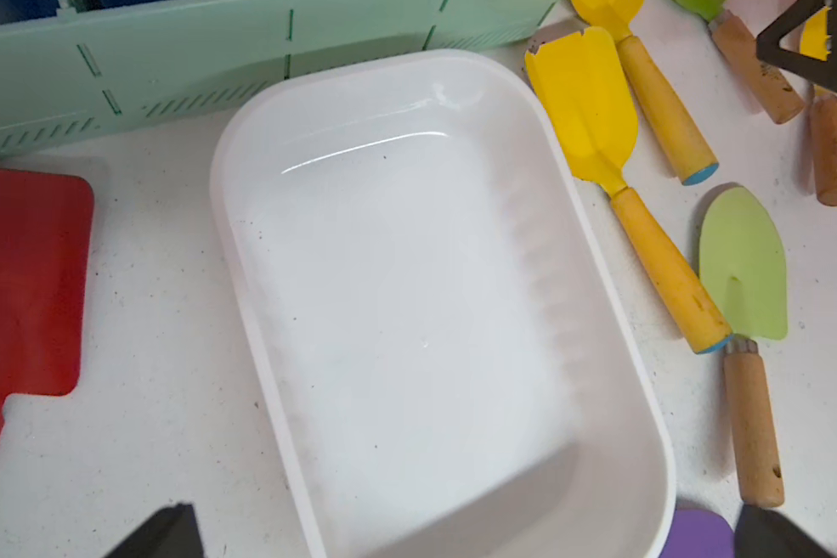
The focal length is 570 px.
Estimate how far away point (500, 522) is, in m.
0.297
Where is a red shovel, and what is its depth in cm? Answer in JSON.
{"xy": [3, 226], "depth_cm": 25.1}
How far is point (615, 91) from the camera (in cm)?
37.8
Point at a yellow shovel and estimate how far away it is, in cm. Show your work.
Pixel: (575, 74)
Opposite edges: (562, 38), (682, 333)
Span in the image = √((682 − 562)² + (333 − 38)²) = 318 px
True span ≈ 19.0 cm
Depth = focal length × true span / span in the image = 570 × 19.0 / 318 = 34.1 cm
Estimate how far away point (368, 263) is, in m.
0.307
